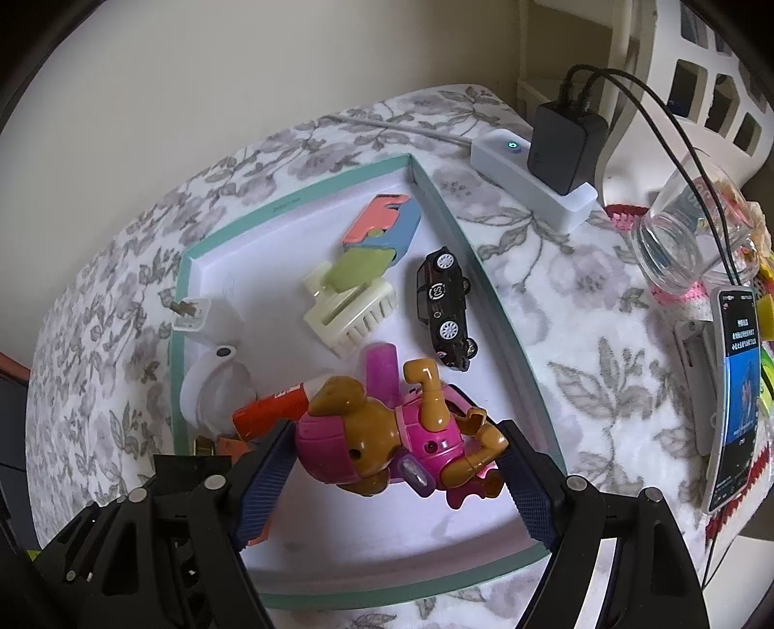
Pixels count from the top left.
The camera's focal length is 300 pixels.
the black toy car at pixel (x=443, y=310) width (real) (centimetres): 2.8
